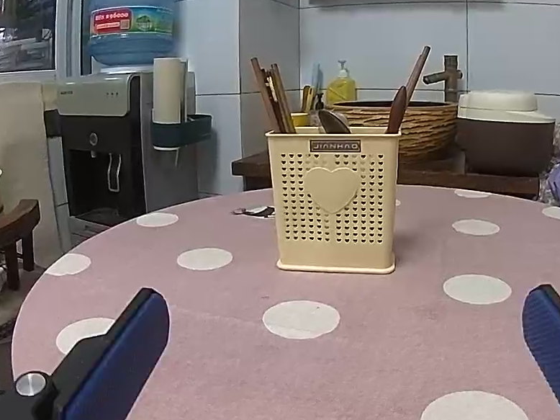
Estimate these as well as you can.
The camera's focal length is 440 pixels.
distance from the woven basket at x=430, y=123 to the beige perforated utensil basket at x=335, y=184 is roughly 668 millimetres
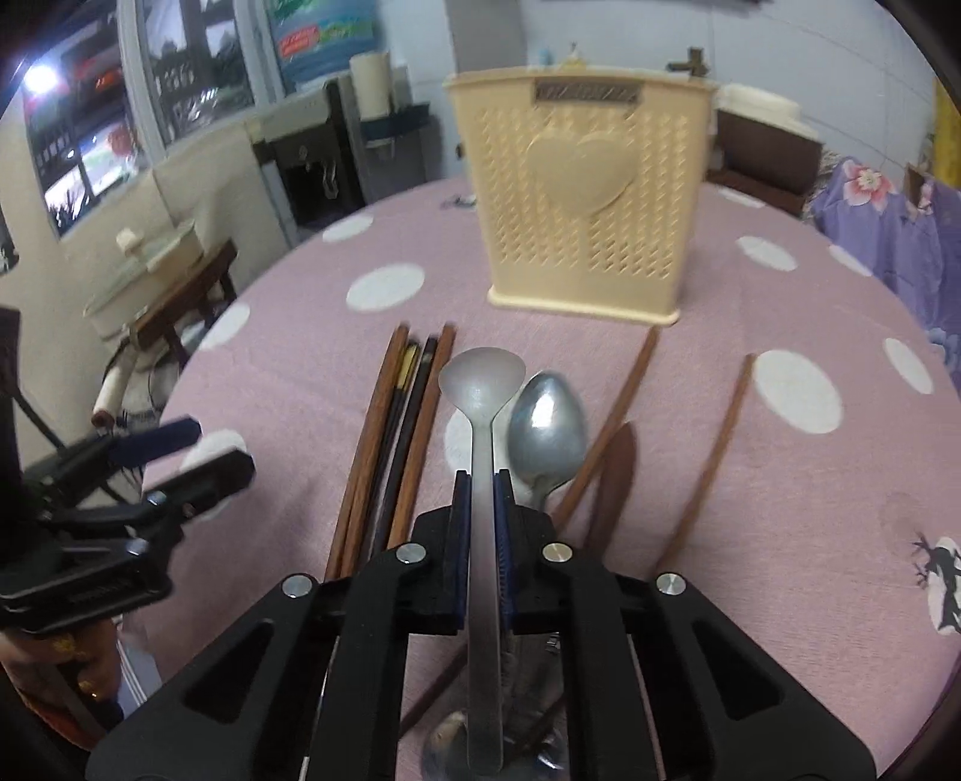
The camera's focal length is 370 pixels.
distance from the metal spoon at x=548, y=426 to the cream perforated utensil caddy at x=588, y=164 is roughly 135 millimetres
